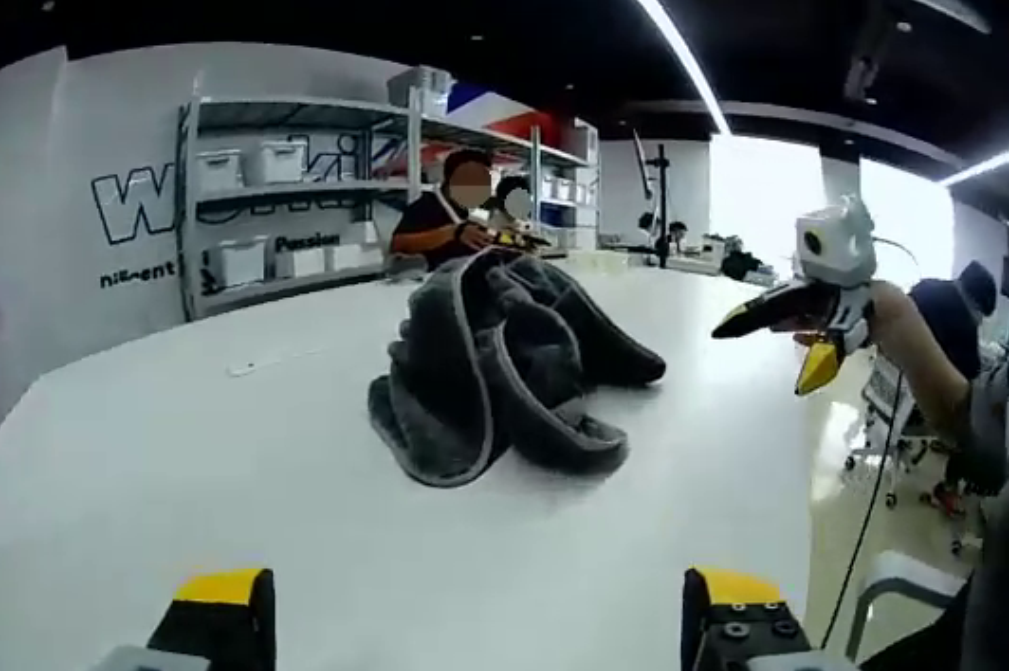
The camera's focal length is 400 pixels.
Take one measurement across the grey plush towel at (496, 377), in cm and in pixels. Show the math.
Physical size ≈ 19.9 cm
Endpoints: (401, 333), (624, 438)
Size in the image = √((624 − 401)² + (438 − 333)²) = 246 px
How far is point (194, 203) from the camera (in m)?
1.528
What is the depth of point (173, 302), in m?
2.025
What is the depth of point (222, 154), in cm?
160.2
